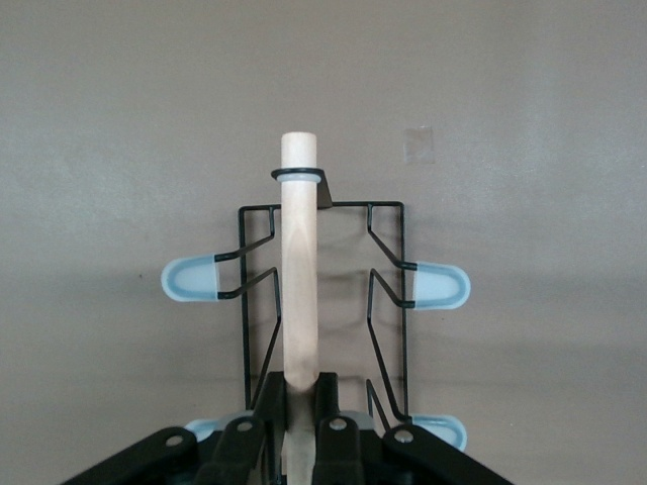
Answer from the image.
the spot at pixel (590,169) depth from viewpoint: 30.7 centimetres
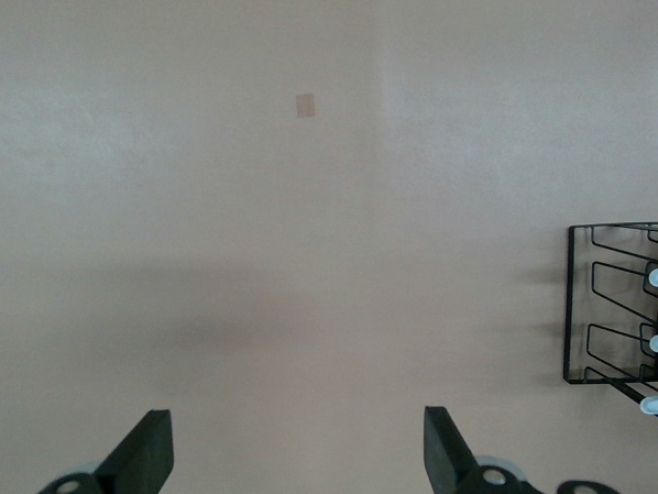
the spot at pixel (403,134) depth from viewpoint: 57.1 centimetres
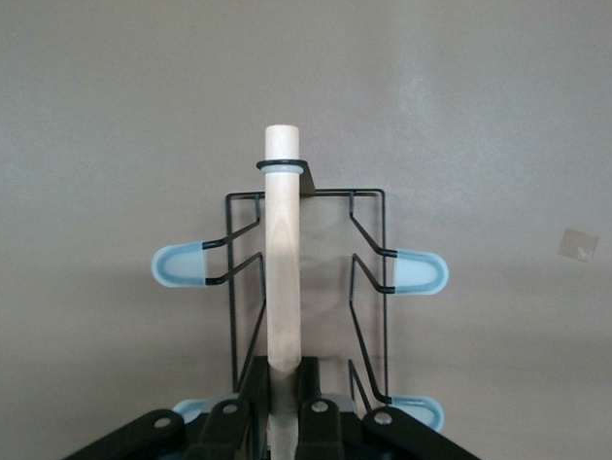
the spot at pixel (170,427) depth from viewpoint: 10.6 centimetres
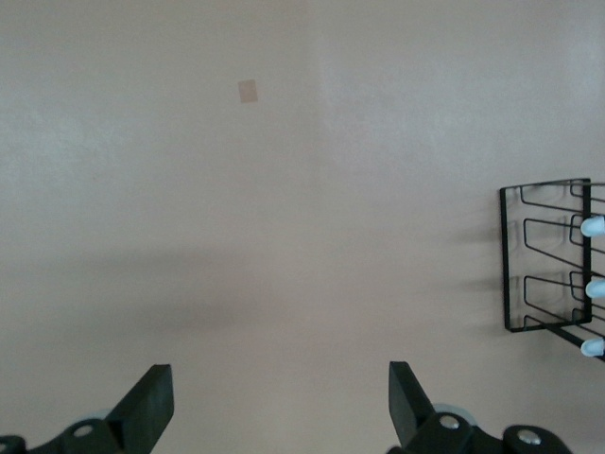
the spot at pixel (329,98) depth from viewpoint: 51.6 centimetres
